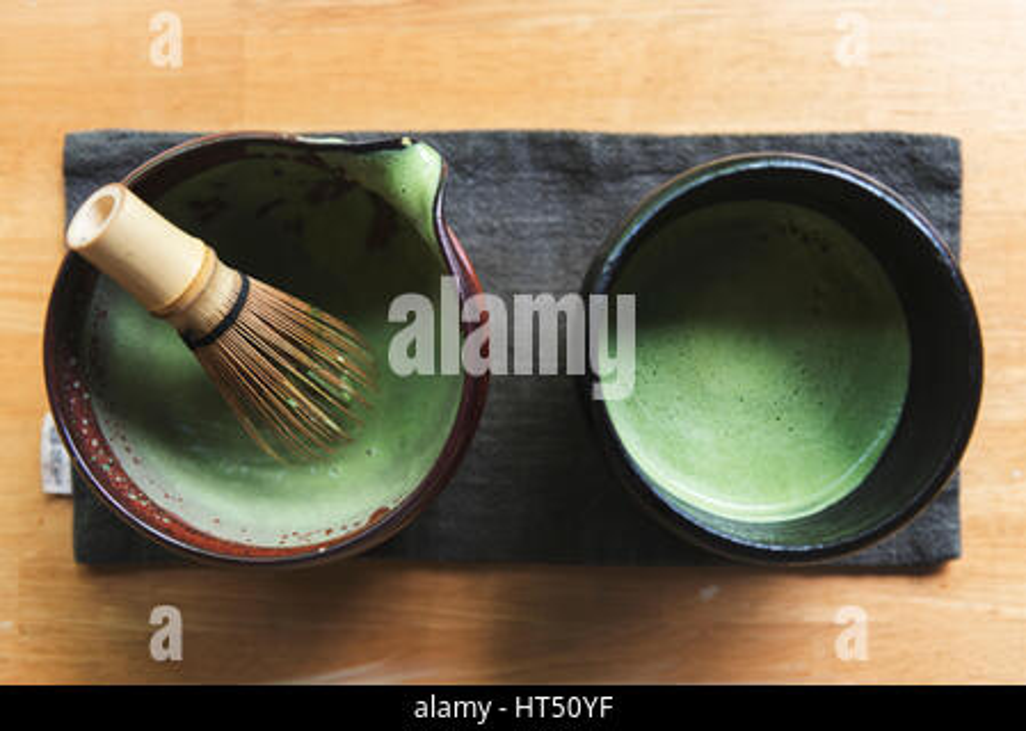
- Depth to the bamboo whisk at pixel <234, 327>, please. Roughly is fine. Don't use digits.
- Thirty-three centimetres
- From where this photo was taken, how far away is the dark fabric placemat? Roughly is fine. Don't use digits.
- Thirty-seven centimetres
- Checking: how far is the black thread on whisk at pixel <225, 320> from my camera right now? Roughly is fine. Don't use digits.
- Thirty-three centimetres
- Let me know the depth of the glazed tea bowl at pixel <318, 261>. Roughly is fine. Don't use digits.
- Thirty-six centimetres
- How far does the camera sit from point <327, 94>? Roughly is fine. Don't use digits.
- Thirty-eight centimetres
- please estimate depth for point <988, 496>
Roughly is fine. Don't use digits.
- Thirty-eight centimetres
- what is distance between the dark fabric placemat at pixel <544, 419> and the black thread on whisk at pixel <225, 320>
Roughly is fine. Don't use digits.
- Ten centimetres
